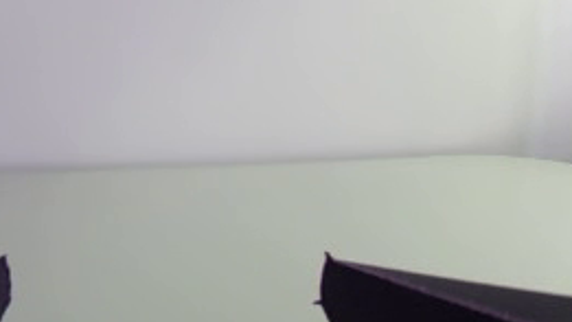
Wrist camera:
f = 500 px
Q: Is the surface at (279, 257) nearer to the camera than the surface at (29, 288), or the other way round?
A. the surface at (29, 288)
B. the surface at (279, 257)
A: A. the surface at (29, 288)
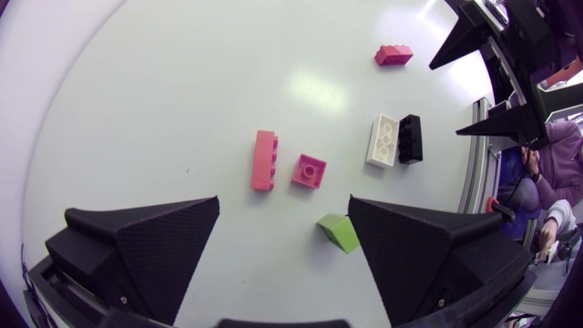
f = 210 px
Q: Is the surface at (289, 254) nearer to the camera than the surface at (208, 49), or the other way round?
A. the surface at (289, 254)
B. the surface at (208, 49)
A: A. the surface at (289, 254)
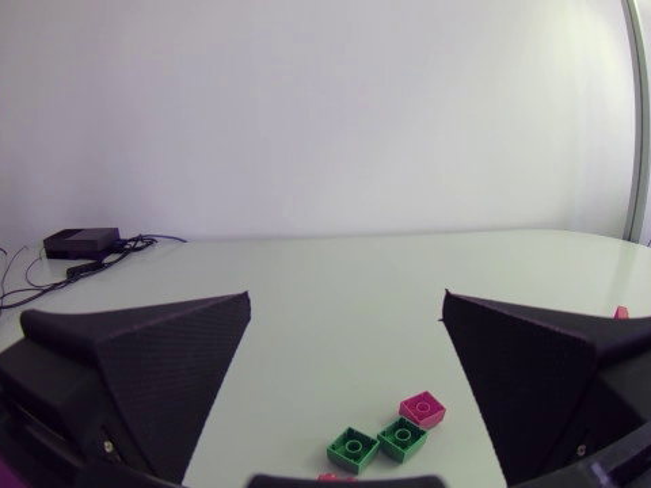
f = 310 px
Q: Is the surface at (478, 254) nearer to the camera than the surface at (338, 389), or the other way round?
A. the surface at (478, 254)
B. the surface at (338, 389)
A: B. the surface at (338, 389)
